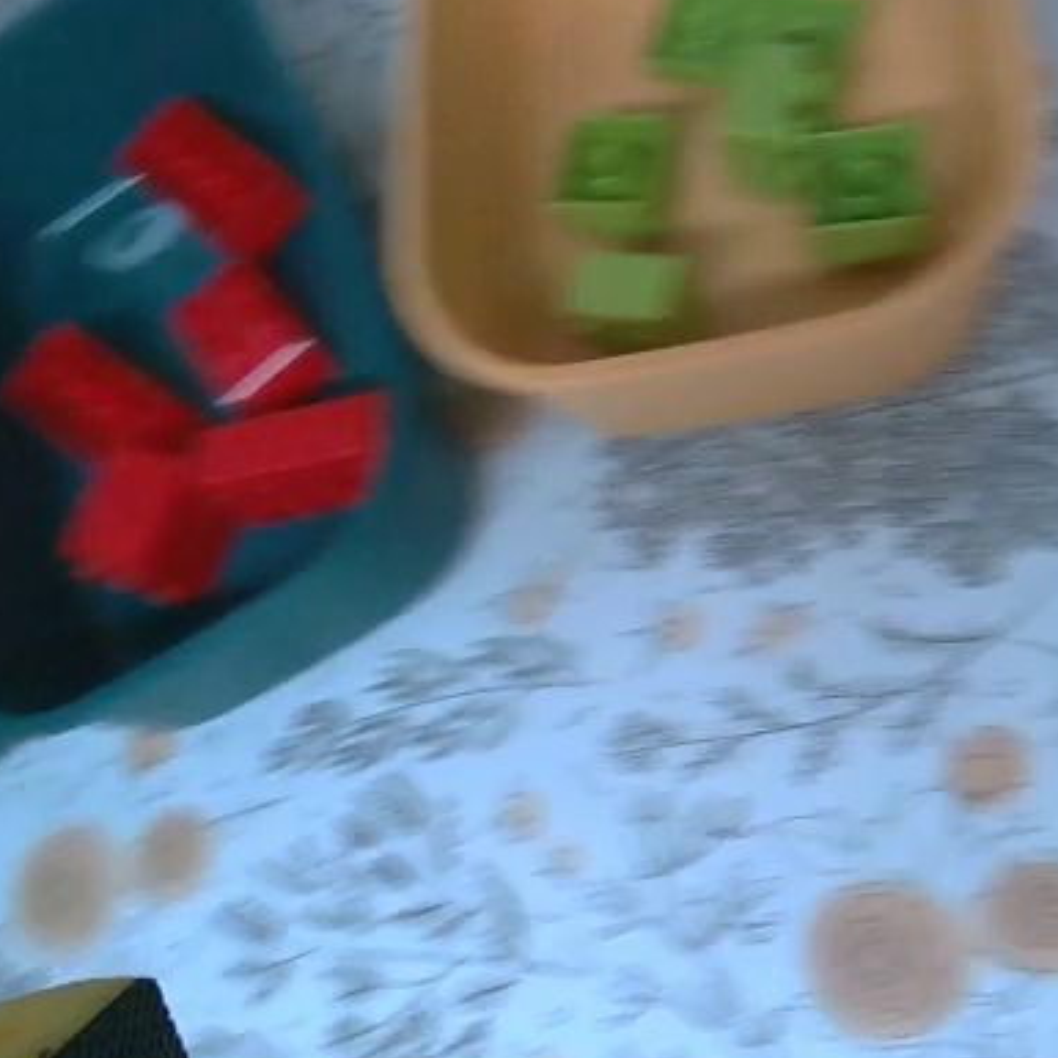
Compared with the shorter green brick seen at (779, 100), is the small light green plastic brick seen at (614, 188) further right or left in the photo?
=> left
Someone wants to drag the shorter green brick seen at (779, 100) to the orange rounded plastic tray seen at (523, 45). Do they drag it right or left in the picture?
=> left
Check this for me: is the small light green plastic brick seen at (614, 188) narrower than 1 centimeter? Answer yes or no.
=> no
Fingers open to 1.4 centimeters. Is the shorter green brick seen at (779, 100) too wide for them? Answer yes or no.
=> yes
